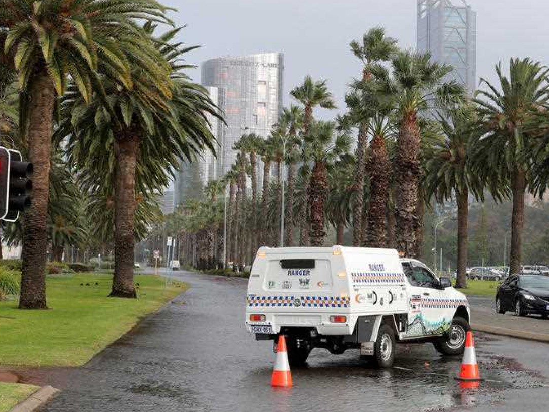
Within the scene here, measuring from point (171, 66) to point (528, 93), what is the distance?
2288 centimetres

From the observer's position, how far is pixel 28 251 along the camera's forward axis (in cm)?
2687

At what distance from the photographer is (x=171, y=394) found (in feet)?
41.9

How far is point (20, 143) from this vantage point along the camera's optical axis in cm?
4652

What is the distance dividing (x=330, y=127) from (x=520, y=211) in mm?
18934

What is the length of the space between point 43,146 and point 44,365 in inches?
504

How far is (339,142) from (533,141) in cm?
1742

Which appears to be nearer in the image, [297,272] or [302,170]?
[297,272]

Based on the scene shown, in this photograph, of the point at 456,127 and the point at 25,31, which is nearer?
the point at 25,31

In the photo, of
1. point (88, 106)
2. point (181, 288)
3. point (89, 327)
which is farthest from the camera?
point (181, 288)

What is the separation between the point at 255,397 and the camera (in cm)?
1248

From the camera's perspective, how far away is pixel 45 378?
13781 mm

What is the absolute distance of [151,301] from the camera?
3628 cm

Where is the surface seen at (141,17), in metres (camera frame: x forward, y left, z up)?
(28.19, 4.11, 5.82)

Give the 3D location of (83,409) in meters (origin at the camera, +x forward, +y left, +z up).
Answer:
(11.17, 2.35, -2.50)

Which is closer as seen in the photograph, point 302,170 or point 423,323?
point 423,323

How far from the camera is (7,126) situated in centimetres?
4089

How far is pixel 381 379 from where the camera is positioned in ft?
48.6

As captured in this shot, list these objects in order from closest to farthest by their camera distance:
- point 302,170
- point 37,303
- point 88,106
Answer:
point 37,303, point 88,106, point 302,170

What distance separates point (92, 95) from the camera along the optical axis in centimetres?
3480

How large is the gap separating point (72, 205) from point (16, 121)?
31.2 meters

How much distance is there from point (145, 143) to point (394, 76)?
11967 millimetres

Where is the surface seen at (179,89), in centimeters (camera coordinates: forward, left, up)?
(3616, 377, 463)
